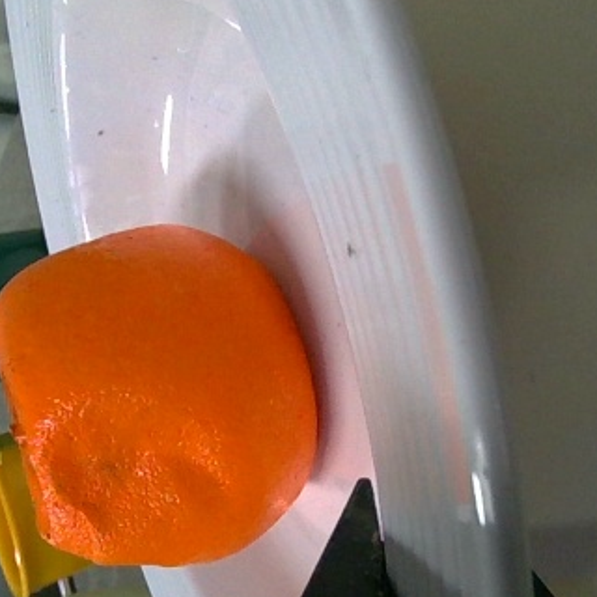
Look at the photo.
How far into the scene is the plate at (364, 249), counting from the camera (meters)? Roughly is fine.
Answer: 0.07 meters
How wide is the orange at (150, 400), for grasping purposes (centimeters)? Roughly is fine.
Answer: 5 centimeters
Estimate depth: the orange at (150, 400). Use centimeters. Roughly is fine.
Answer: 13 centimeters
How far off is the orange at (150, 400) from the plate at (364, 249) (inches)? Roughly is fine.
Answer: 3 inches
